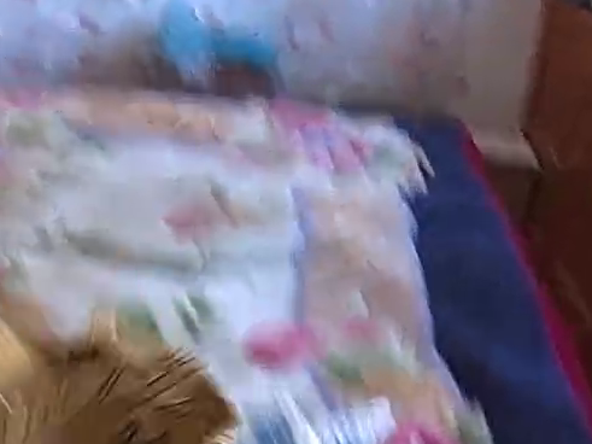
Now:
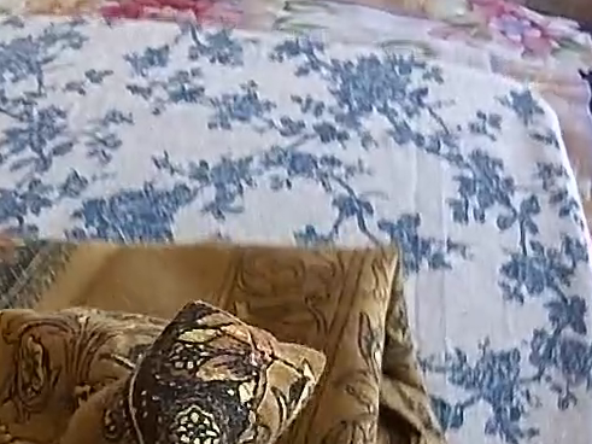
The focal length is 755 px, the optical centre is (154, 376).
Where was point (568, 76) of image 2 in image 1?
[386, 199]
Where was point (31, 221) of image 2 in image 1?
out of view
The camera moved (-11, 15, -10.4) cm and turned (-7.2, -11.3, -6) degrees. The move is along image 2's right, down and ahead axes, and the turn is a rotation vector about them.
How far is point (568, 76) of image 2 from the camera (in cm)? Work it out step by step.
Match in image 1: (386, 199)
Lens distortion: too large to triangulate
Depth ~ 99.5 cm
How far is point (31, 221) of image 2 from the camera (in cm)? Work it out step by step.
Match in image 1: out of view, so can't triangulate
Depth ~ 31.3 cm
